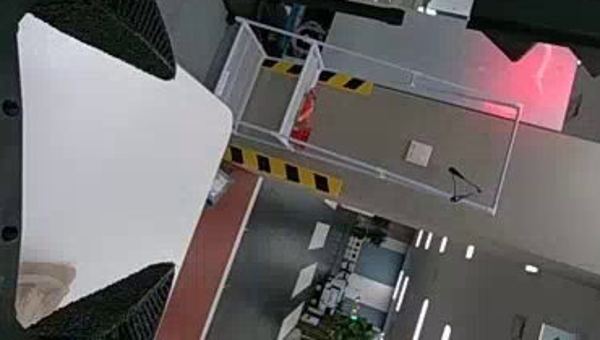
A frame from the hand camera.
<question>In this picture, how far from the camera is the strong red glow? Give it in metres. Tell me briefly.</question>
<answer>The camera is 1.9 m from the strong red glow.</answer>
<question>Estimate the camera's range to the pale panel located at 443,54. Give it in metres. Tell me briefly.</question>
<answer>The pale panel located at 443,54 sits about 2.1 m away.</answer>
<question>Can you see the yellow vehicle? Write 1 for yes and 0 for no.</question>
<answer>0</answer>
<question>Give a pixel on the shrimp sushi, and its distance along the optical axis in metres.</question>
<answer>I can't spot any shrimp sushi.</answer>
